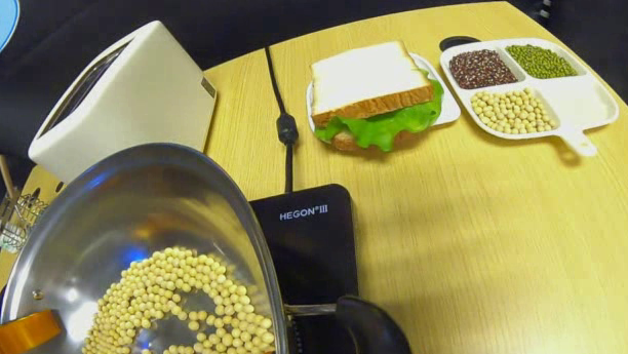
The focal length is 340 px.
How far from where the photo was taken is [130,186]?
0.661 ft

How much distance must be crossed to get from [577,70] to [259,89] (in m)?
0.374

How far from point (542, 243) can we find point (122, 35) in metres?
0.752

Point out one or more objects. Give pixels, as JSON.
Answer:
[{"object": "black glass induction cooktop", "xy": [313, 242]}]

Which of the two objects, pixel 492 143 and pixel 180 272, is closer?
pixel 180 272

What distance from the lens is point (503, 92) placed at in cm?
24.9

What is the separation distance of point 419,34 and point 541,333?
1.299 feet

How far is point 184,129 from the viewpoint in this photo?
33.7 centimetres

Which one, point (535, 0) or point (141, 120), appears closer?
point (141, 120)

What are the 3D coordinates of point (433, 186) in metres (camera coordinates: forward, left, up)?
(0.234, -0.088, -0.006)

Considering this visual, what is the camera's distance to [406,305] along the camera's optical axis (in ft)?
0.610

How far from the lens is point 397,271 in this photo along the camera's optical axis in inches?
7.99

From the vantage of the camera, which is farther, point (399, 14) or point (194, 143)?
point (399, 14)

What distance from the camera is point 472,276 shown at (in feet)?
0.596

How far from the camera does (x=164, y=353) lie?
0.168 meters

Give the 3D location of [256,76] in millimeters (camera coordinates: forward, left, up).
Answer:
(441, 82, 161)

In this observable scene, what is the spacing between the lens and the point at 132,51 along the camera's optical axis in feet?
0.896

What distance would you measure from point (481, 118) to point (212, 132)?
300 millimetres
